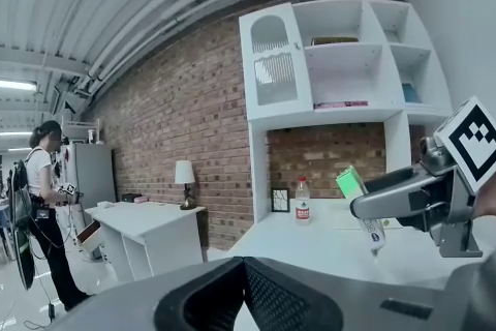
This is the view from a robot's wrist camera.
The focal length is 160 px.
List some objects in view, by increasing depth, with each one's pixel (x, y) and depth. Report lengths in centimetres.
- clear plastic bottle: [303, 191]; 67.6 cm
- black picture frame: [280, 202]; 92.4 cm
- white table lamp: [184, 174]; 113.0 cm

